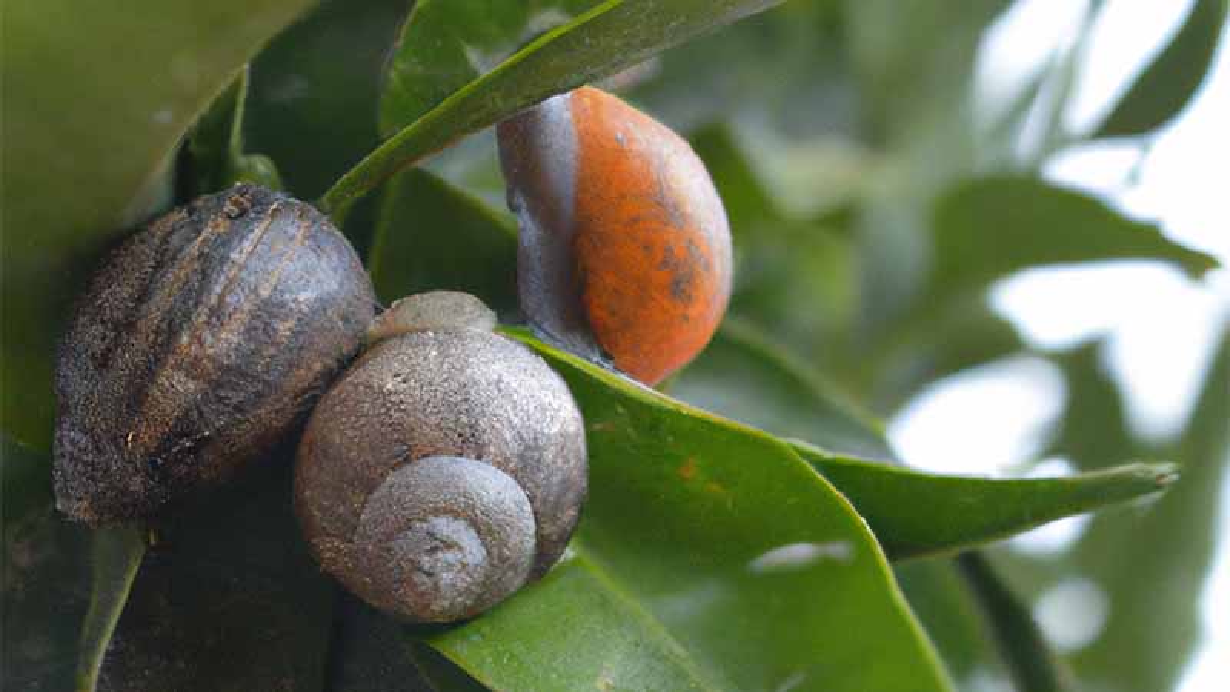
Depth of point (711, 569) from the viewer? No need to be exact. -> about 15 cm
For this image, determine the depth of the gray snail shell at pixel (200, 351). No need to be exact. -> about 14 cm
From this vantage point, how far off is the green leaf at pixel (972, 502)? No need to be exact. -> about 15 cm
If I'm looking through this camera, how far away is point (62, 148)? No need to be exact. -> about 14 cm
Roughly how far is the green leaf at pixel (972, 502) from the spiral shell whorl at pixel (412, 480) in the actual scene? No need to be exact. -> about 4 cm
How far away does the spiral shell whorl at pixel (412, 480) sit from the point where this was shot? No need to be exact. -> about 14 cm
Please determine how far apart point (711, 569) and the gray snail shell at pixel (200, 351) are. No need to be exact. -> about 4 cm
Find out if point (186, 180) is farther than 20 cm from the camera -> nope
